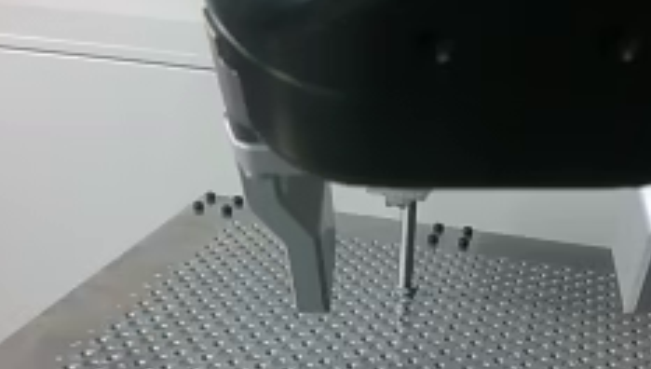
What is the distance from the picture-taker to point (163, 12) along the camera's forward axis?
64.86 inches

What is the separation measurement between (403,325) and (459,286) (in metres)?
0.088

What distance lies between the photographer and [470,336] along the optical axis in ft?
2.076

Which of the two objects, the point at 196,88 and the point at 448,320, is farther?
the point at 196,88

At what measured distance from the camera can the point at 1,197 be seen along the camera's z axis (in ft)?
5.293

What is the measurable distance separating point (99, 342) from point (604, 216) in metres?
0.856

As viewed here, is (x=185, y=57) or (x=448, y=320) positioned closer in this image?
(x=448, y=320)

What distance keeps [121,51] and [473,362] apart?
1.005 m

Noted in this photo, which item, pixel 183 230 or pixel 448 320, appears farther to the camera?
pixel 183 230

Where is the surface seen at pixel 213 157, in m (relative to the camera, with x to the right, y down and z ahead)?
(-0.183, -0.042, 1.440)

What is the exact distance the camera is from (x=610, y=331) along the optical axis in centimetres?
64.1

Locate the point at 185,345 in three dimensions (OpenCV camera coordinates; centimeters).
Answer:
(-10.0, 11.6, 61.5)

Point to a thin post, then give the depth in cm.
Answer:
(406,250), 68.6 cm

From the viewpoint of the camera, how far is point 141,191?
151.1 cm

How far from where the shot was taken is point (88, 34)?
4.961ft

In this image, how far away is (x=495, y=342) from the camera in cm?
62.4

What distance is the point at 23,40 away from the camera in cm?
148.9

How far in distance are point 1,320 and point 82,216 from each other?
329 millimetres
